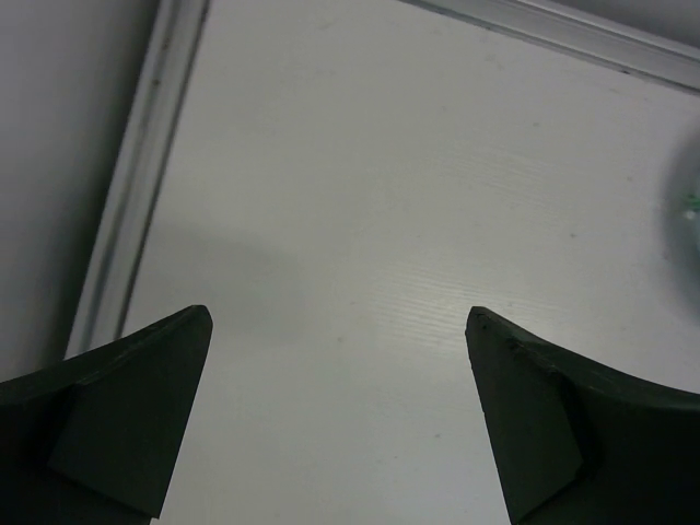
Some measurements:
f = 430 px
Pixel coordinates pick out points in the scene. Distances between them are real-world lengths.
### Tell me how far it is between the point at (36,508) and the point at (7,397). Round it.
2 centimeters

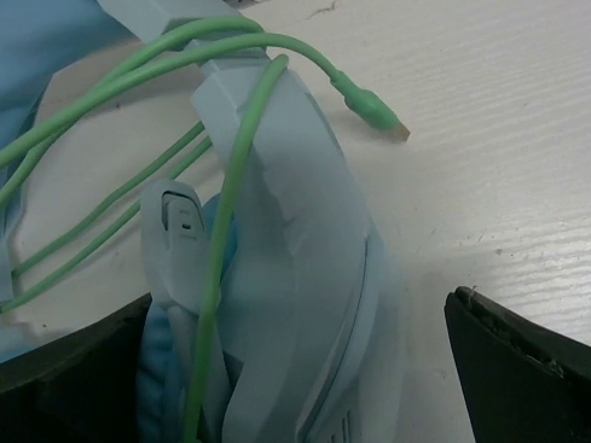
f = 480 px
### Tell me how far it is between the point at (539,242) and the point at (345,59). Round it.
10 centimeters

